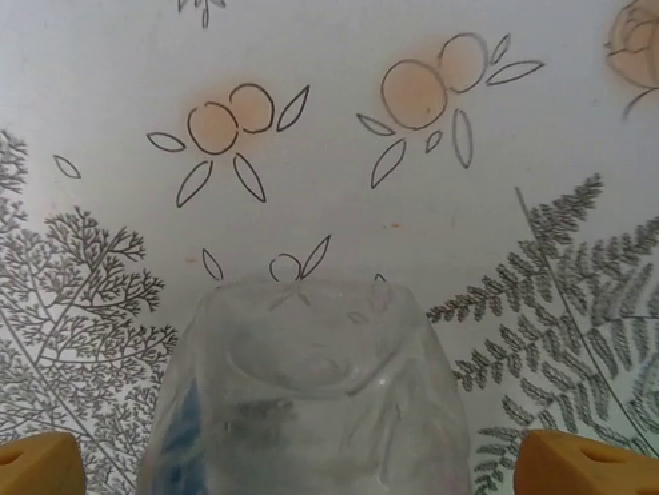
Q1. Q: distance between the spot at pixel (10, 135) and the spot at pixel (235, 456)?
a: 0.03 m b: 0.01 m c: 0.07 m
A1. c

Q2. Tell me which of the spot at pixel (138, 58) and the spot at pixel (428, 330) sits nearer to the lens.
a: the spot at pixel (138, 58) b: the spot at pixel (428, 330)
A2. a

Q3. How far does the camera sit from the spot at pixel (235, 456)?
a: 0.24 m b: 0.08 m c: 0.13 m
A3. b

